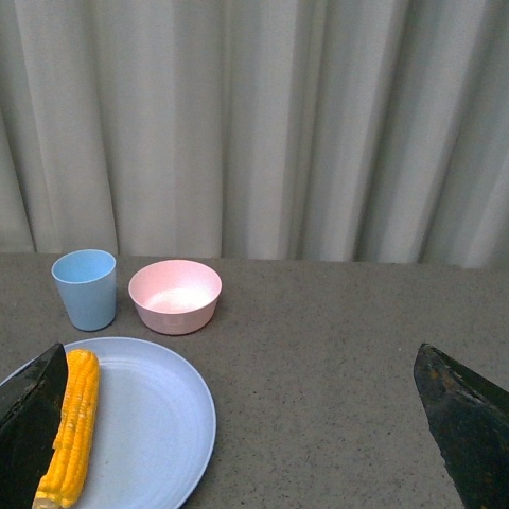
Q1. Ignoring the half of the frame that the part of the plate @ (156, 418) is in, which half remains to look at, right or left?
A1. Right

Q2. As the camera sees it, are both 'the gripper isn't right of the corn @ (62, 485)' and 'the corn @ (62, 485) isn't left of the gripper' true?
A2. No

